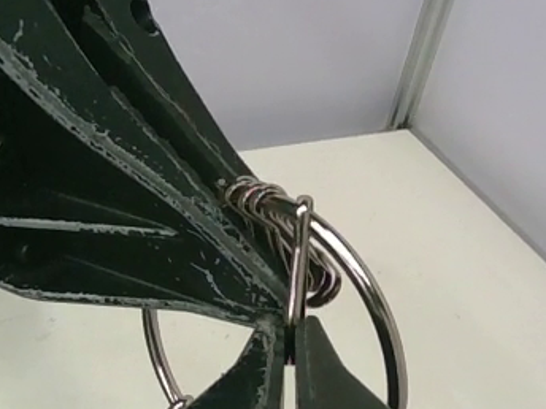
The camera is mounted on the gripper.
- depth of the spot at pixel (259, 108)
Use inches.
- 35.4 inches
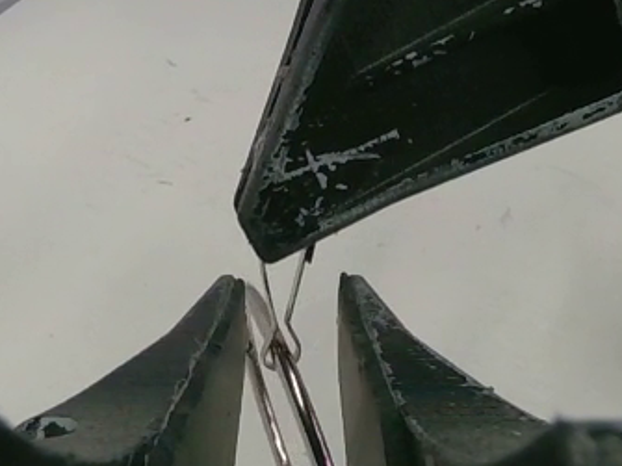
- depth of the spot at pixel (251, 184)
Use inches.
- 5.6 inches
